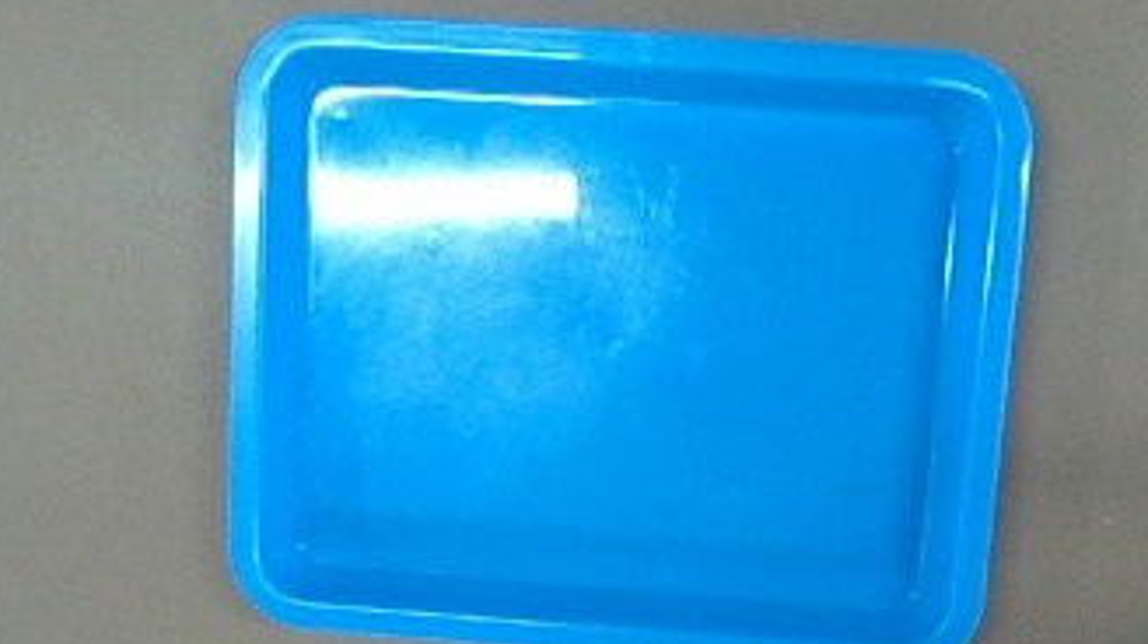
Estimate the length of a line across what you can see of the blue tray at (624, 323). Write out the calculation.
True size ≈ 33.3 cm
Opposite edges: (235, 312), (1007, 370)
Apparent size = √((1007 − 235)² + (370 − 312)²) = 774 px
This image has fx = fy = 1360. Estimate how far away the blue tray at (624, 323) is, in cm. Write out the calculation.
Depth = focal length × true size / apparent size = 1360 × 33.3 / 774 = 58.5 cm
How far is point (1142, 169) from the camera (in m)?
0.58
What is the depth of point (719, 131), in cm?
59.0
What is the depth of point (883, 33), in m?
0.58
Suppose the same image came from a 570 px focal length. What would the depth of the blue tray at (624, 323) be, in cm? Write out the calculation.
Depth = focal length × true size / apparent size = 570 × 33.3 / 774 = 24.5 cm
